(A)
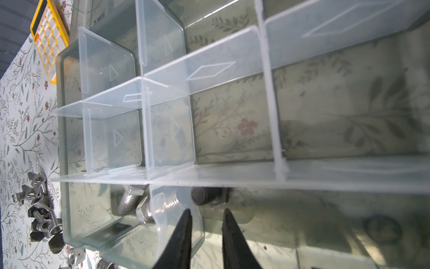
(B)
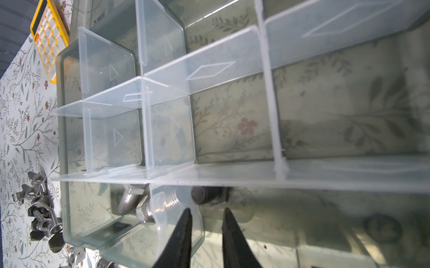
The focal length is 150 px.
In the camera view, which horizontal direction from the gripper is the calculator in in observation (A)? Left
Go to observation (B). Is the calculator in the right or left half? Left
